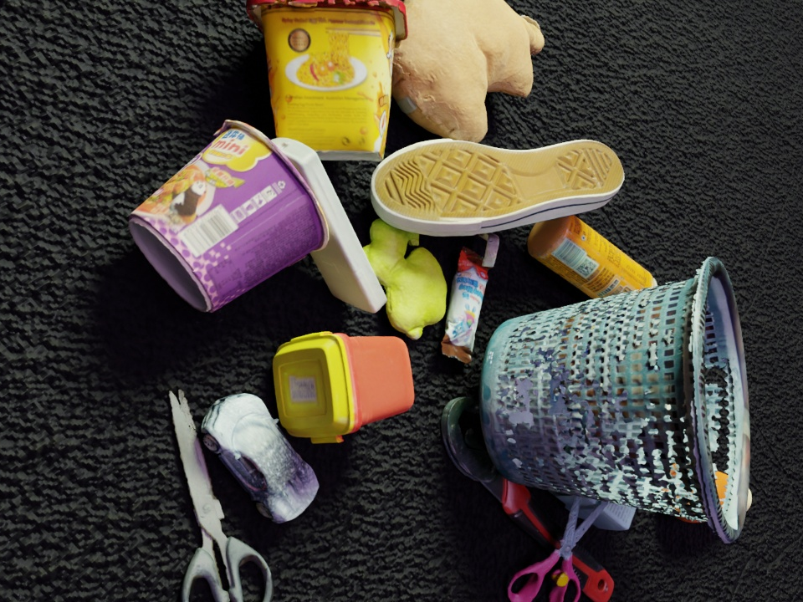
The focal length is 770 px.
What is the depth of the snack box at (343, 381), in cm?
58.6
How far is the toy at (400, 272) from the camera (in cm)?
66.7
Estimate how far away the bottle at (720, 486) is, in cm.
86.9
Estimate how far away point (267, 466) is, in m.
0.548
